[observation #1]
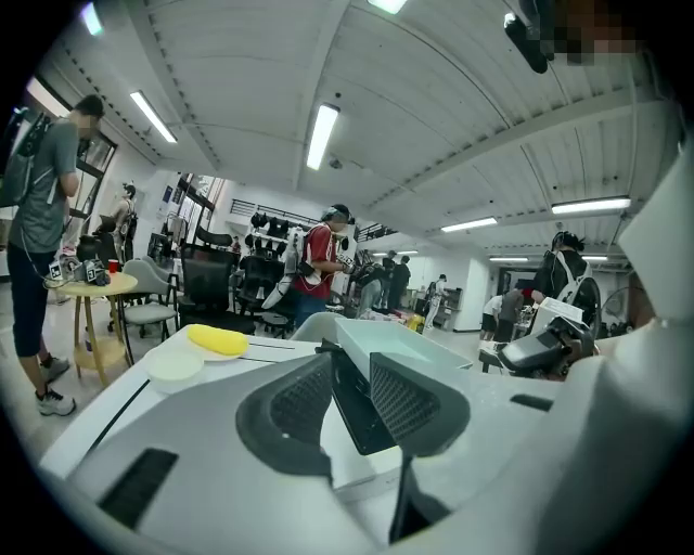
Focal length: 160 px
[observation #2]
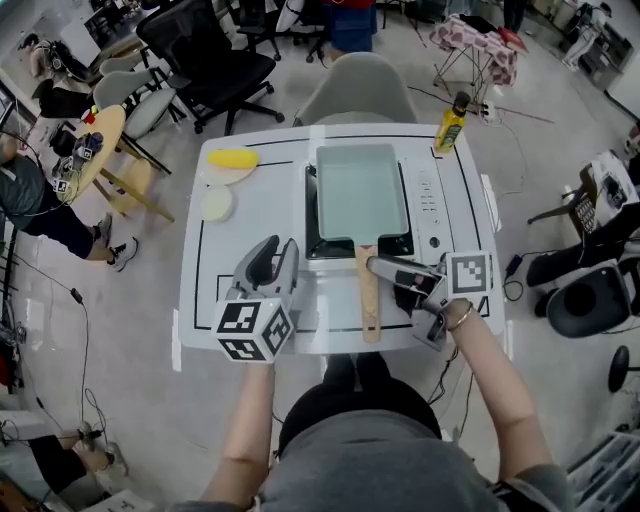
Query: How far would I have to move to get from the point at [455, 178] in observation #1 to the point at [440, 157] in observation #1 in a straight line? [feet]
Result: 1.7 feet
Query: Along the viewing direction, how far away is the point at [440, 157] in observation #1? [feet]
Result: 5.8 feet
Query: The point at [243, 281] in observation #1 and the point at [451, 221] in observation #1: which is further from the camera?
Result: The point at [451, 221] in observation #1
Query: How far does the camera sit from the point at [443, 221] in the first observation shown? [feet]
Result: 11.7 feet
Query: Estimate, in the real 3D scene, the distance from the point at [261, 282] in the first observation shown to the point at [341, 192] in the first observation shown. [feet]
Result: 8.9 feet
